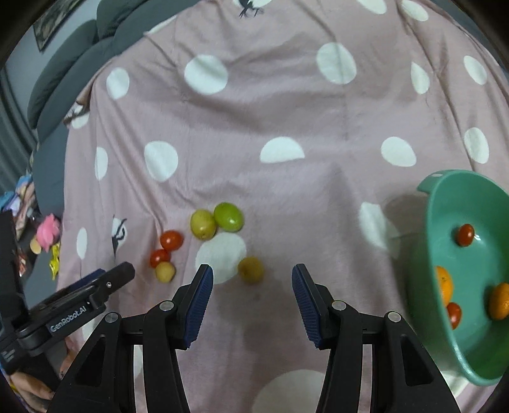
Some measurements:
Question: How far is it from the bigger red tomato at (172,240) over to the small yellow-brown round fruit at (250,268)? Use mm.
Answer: 123

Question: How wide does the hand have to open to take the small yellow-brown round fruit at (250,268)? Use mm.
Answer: 26

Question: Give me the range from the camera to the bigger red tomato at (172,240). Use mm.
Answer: 246

